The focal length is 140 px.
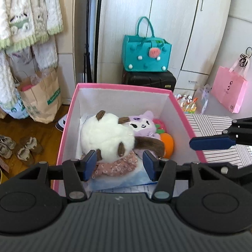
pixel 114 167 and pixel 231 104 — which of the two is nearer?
pixel 114 167

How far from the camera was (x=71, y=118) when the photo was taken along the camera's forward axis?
0.738 ft

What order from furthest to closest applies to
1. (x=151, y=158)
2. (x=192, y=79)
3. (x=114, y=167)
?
(x=192, y=79) → (x=114, y=167) → (x=151, y=158)

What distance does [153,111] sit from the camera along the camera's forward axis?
1.127ft

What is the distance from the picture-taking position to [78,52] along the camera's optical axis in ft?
3.440

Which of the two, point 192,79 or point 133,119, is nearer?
point 133,119

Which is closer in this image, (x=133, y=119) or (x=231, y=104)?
(x=133, y=119)

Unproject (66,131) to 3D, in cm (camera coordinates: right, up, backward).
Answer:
(-8.6, -0.8, -19.7)

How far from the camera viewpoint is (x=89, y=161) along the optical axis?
12.3cm

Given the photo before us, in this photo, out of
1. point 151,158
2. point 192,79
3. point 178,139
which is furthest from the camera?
point 192,79

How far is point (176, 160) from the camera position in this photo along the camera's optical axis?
272 millimetres

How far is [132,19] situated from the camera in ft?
2.484

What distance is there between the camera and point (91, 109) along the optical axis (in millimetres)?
323

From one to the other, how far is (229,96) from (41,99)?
1.331m

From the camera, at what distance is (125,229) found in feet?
0.128

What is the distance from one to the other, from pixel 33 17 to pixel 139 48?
0.642 m

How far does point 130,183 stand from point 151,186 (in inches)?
2.08

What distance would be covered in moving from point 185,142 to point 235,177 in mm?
160

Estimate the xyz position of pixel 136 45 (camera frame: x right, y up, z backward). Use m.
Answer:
(0.066, 0.457, -0.732)

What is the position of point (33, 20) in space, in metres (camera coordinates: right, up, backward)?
(-0.475, 0.544, -0.482)

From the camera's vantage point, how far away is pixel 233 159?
337mm

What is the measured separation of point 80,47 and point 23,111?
2.296 ft

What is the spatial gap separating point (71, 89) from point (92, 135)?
116.3 cm
